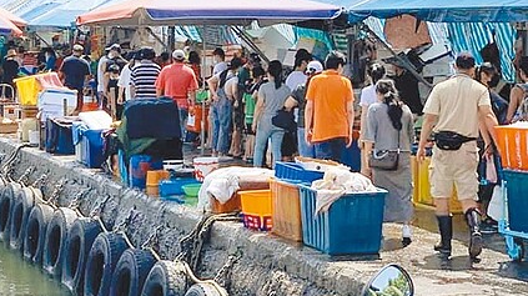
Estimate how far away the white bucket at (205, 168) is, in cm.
1288.3
